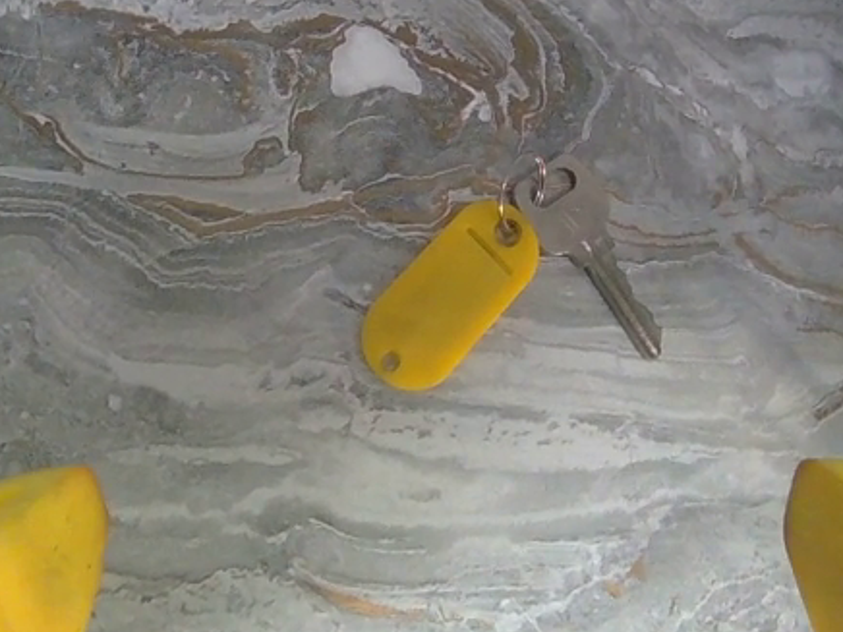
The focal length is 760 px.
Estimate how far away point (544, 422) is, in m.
0.167
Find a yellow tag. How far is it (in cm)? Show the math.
Location: (432, 316)
Edges: (379, 375), (519, 215)
Size in the image = sqrt((519 - 379)**2 + (375 - 215)**2) = 213 px
Real size ~ 4.9 cm
Distance = focal length * real size / size in the image = 760 * 4.9 / 213 = 17.5 cm
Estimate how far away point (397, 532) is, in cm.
15.0
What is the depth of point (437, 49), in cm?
18.2
